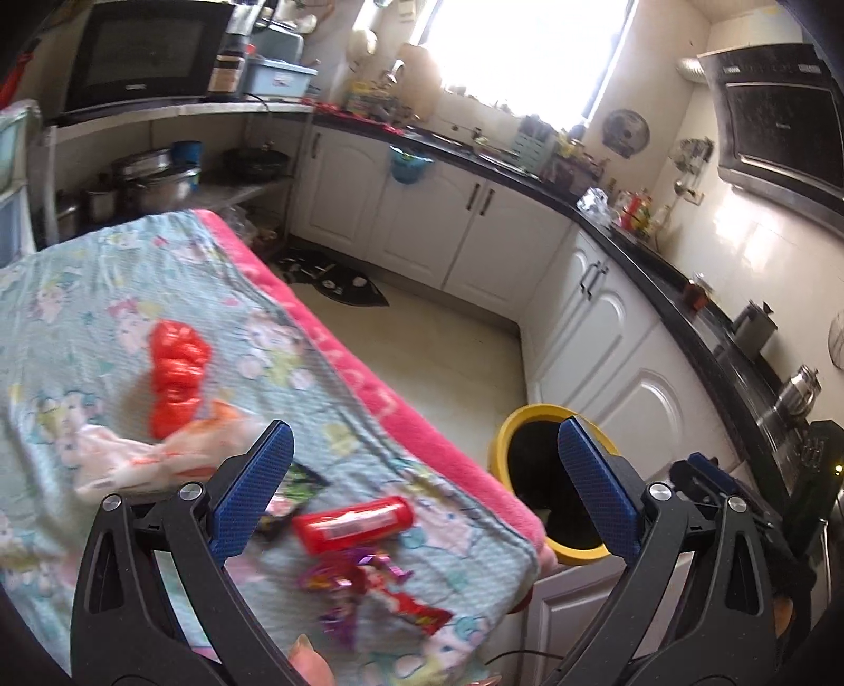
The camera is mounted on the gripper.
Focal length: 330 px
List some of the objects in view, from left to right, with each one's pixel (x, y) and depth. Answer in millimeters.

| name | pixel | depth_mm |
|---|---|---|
| red plastic bag | [180, 356] | 232 |
| green black snack packet | [300, 484] | 230 |
| red cylindrical package | [338, 529] | 189 |
| yellow trash can | [523, 456] | 536 |

